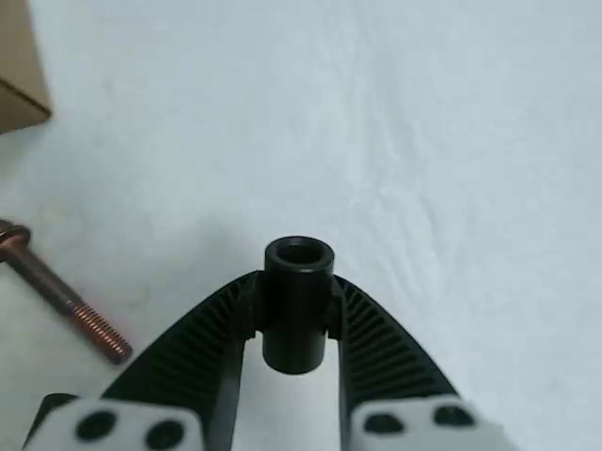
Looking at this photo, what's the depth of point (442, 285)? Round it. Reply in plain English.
Point (442, 285) sits 17 centimetres from the camera.

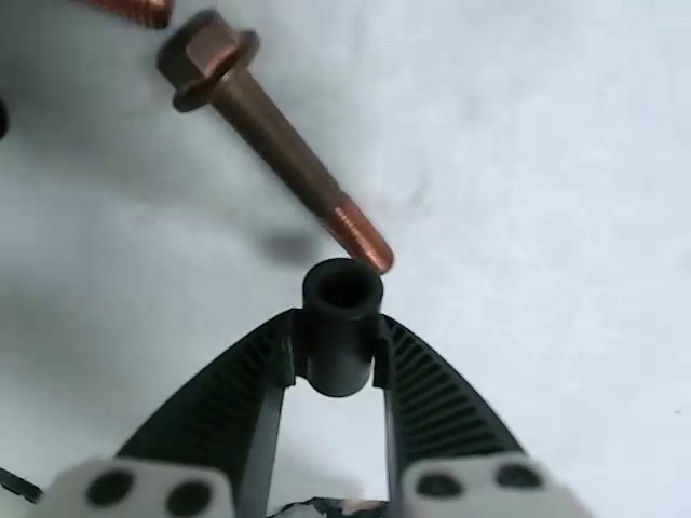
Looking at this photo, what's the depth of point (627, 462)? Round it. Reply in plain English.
Point (627, 462) sits 21 centimetres from the camera.

